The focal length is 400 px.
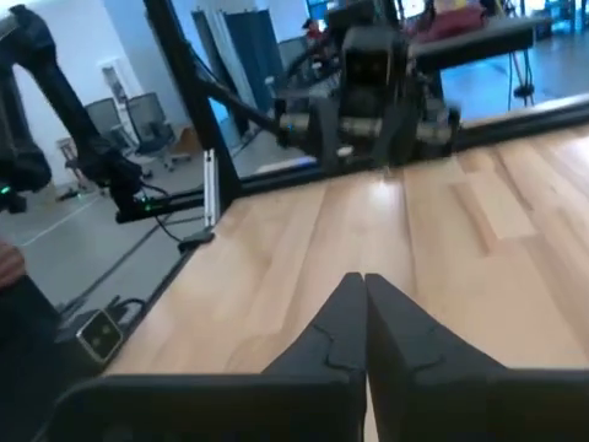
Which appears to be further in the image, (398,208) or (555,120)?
(555,120)

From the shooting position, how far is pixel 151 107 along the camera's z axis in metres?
4.796

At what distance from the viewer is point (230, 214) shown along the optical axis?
74.0 centimetres

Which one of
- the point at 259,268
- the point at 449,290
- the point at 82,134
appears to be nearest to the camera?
the point at 449,290

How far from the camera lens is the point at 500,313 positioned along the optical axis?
1.070 feet

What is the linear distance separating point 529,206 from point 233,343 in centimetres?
37.2

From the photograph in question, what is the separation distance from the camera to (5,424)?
403mm

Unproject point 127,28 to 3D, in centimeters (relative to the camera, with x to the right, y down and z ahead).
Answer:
(-191.2, -220.5, 472.6)

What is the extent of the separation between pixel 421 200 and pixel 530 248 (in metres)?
0.185

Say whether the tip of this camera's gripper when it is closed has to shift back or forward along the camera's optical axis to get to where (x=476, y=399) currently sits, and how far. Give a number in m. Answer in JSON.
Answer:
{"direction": "back", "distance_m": 0.066}

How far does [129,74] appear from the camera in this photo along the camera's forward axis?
4.821 metres

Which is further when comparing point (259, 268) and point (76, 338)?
point (259, 268)

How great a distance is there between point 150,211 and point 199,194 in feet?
0.381

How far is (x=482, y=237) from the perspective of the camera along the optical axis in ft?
1.414

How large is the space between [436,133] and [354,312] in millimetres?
354

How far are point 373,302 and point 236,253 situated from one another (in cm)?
50.9

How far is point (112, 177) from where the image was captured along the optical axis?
830mm

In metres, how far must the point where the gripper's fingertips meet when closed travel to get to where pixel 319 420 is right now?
0.074

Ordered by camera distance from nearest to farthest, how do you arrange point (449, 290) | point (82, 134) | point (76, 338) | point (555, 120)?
point (449, 290)
point (76, 338)
point (555, 120)
point (82, 134)

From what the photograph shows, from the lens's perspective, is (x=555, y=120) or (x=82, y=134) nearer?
(x=555, y=120)

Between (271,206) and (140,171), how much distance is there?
0.346m

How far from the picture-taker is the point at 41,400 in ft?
1.363

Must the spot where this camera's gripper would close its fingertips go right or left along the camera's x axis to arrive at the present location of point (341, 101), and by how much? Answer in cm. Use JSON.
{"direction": "right", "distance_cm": 2.6}

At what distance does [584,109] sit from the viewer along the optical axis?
632mm

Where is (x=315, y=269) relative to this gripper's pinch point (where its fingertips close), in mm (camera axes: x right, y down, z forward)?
(7, 39, 371)

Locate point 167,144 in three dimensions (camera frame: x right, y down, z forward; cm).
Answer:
(-152.3, -92.6, 495.2)

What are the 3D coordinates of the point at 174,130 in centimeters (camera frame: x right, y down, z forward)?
(-143.8, -109.2, 495.9)
